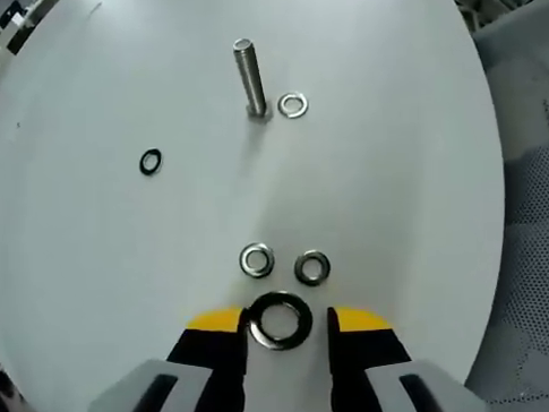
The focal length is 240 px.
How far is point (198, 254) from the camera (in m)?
0.130
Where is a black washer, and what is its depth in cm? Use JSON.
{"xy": [152, 153], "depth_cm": 14.2}
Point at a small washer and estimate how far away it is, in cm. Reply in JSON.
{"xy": [310, 255], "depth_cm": 12.7}
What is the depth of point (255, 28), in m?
0.161
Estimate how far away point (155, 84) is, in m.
0.155
